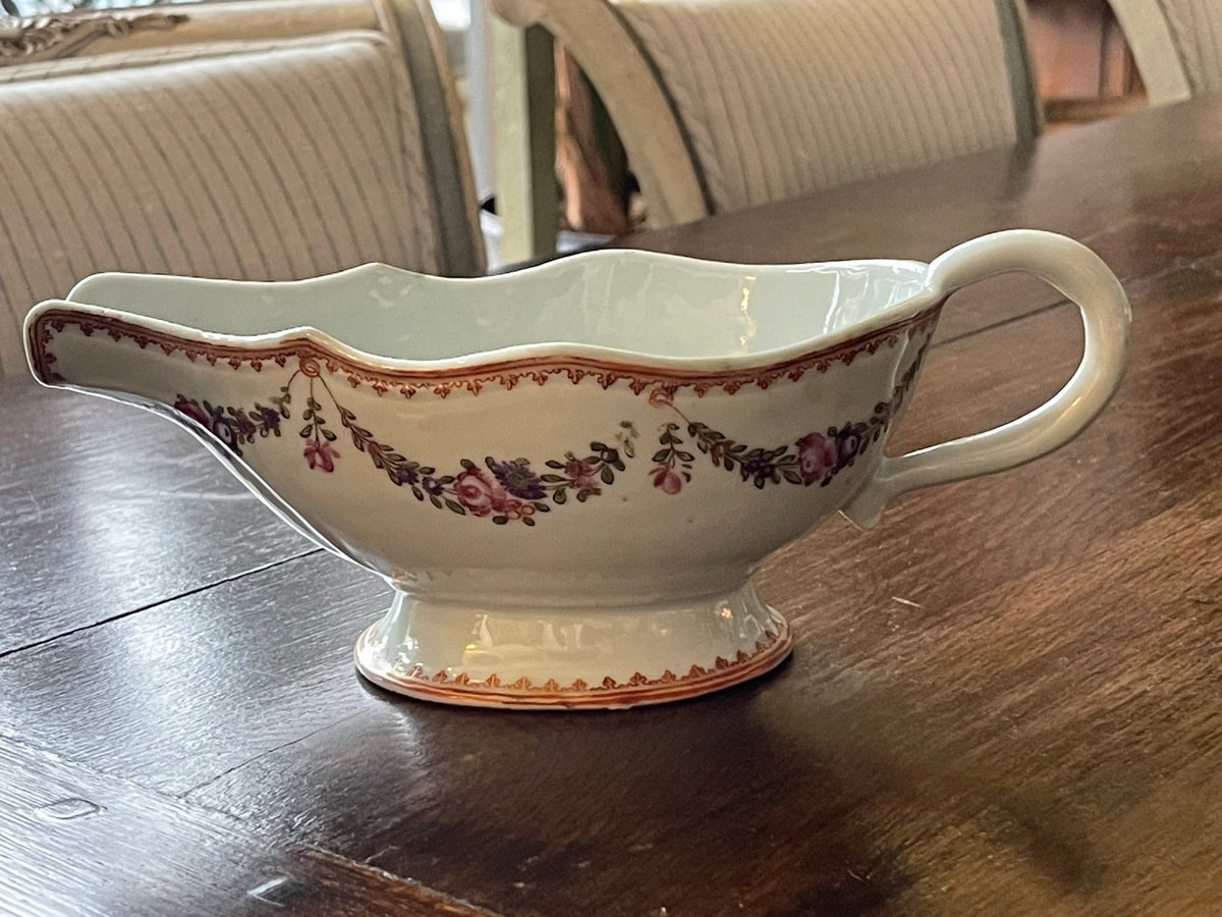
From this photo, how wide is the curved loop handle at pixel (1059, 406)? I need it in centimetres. My estimate is 4.2 centimetres.
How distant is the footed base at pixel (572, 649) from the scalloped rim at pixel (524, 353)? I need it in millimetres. approx 65 millimetres
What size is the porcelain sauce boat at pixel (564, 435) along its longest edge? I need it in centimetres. 20.3 centimetres end to end.
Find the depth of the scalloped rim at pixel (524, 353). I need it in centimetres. Its depth is about 48.0 centimetres.
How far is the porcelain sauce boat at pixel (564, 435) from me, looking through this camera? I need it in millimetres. I'd say 488 millimetres.
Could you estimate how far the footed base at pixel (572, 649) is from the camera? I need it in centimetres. Somewhere near 51.2 centimetres.
